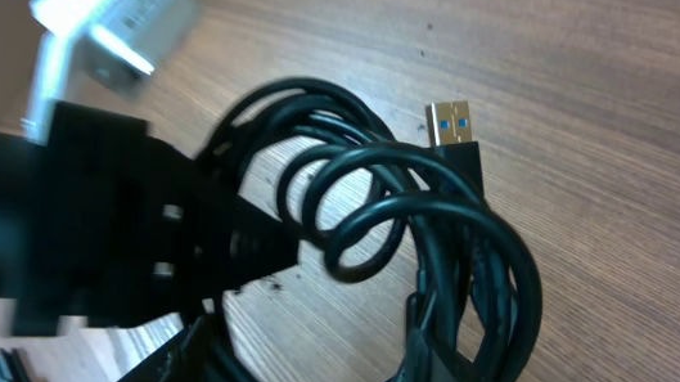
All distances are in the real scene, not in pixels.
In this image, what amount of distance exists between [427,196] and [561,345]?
20.0cm

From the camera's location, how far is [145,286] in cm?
13.6

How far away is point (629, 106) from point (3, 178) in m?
0.356

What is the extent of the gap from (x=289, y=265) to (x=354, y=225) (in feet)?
0.199

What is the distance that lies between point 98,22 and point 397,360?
272mm

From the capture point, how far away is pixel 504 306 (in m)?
0.138

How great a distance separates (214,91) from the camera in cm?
47.1

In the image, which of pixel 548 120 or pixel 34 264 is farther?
pixel 548 120

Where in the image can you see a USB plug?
(456, 127)

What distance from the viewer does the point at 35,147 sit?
129mm

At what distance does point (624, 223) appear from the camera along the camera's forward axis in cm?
27.8

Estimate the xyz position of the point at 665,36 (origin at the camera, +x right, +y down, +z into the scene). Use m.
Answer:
(0.228, -0.108, 0.308)

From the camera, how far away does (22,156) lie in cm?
12.3

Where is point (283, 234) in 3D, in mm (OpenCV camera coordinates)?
(-25, 19, 183)

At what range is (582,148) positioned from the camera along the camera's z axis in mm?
303

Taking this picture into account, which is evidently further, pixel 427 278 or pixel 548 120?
pixel 548 120

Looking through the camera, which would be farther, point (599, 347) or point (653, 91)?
point (653, 91)

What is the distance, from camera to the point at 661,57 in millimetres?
305
